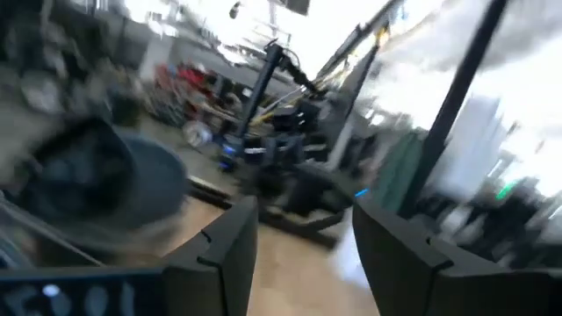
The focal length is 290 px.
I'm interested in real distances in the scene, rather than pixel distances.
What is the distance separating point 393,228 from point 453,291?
26 mm

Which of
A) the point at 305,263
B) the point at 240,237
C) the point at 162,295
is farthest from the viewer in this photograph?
the point at 305,263

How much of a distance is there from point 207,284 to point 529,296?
5.1 centimetres

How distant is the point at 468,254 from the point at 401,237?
0.049 feet

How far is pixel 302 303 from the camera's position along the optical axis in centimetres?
39.8

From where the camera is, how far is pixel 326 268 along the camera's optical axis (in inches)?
20.19

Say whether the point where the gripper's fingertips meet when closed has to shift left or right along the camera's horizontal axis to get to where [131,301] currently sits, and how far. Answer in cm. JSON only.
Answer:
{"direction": "left", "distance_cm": 3.0}

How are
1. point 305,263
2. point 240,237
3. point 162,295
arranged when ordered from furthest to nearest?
point 305,263
point 240,237
point 162,295

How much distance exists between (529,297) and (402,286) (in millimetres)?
35

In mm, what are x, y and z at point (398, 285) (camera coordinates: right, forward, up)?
(30, 75, -33)

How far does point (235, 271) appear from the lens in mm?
72

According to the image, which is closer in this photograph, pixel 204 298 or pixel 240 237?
pixel 204 298

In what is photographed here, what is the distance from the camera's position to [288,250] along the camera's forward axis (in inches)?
20.71

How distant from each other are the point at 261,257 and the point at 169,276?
459 mm

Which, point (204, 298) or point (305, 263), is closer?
point (204, 298)

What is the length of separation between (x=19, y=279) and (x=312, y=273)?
48.7cm

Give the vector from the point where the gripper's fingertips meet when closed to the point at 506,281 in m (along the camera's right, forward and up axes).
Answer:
(0.025, -0.066, 0.000)

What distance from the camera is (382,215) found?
0.089m

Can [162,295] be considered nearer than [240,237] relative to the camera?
Yes

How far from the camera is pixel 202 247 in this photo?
6.7 centimetres

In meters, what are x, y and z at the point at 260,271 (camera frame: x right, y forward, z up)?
(-0.035, 0.434, -0.169)

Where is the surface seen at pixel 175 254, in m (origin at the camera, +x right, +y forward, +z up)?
(-0.025, 0.064, -0.021)

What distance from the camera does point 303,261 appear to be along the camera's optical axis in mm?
508

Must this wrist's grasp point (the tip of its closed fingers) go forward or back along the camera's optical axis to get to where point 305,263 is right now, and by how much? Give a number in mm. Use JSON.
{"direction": "forward", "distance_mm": 394}

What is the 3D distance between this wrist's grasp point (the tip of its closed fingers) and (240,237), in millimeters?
41

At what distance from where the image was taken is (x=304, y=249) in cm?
55.3

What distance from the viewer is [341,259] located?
545mm
